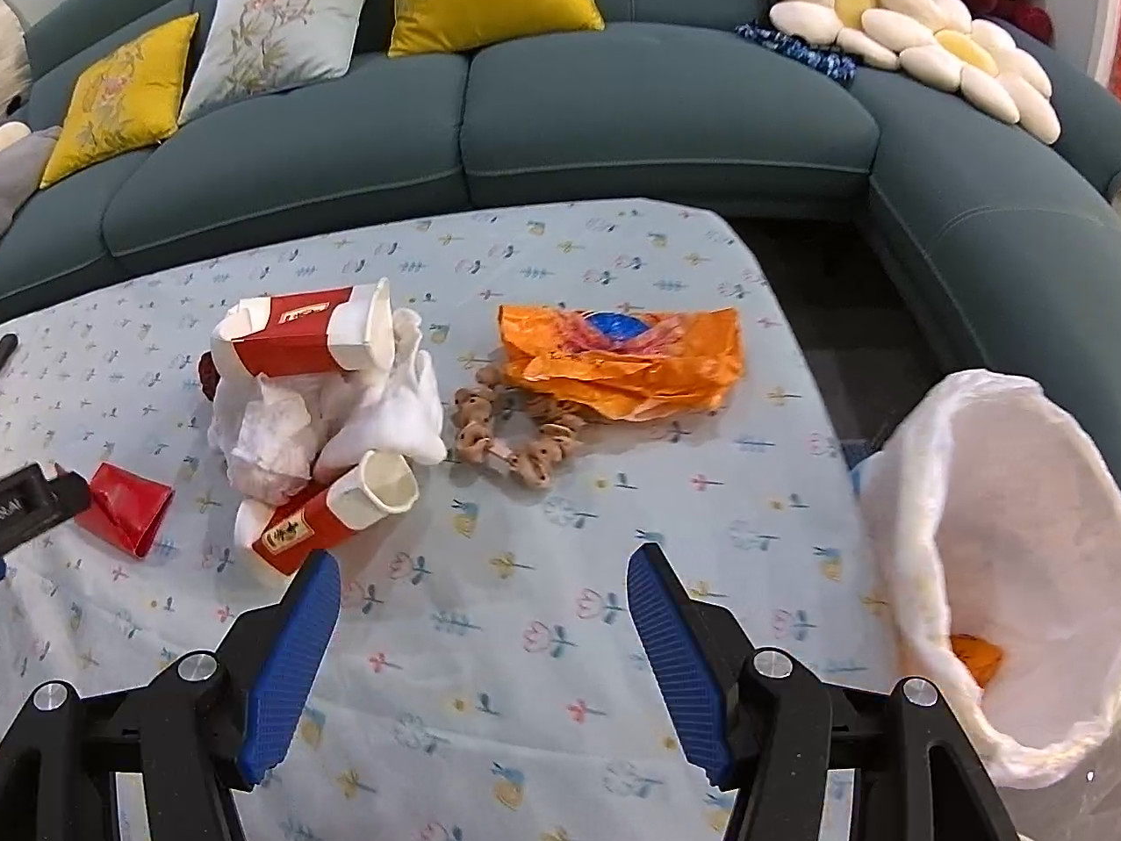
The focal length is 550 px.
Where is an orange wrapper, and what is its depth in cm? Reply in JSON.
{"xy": [688, 357], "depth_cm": 29.0}
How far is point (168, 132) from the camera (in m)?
0.929
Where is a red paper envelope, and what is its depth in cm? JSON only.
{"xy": [127, 504], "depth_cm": 30.8}
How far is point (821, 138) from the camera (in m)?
0.649
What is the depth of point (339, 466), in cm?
25.2
